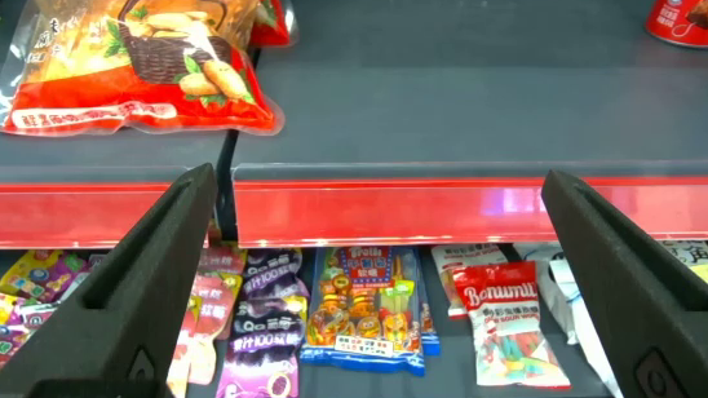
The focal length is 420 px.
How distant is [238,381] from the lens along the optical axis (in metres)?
0.52

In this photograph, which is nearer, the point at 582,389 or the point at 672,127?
the point at 672,127

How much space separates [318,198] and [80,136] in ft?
0.48

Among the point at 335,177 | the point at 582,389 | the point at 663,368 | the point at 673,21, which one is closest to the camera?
the point at 663,368

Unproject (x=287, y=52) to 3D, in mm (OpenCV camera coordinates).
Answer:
(-50, -110, 315)

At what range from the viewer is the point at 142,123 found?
242 millimetres

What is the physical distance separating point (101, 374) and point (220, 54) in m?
0.21

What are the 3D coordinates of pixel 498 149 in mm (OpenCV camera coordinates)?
(84, -29, 246)

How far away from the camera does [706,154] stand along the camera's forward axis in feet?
0.84

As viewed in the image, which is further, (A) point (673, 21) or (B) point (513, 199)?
(A) point (673, 21)

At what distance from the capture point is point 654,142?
10.28 inches

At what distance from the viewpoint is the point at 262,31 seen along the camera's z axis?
0.32 m

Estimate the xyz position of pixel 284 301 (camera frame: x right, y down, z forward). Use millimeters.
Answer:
(-97, 143, 586)

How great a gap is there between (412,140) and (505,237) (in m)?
0.08

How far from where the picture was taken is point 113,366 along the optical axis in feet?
0.22

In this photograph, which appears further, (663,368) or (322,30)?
(322,30)

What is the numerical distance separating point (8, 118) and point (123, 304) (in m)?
0.25

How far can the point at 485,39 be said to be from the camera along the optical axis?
341 millimetres

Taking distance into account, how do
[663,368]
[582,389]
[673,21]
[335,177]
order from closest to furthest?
1. [663,368]
2. [335,177]
3. [673,21]
4. [582,389]

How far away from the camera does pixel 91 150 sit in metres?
0.23

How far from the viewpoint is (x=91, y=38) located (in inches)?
9.14

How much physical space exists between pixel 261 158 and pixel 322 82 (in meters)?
0.09

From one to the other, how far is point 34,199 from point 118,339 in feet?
0.66
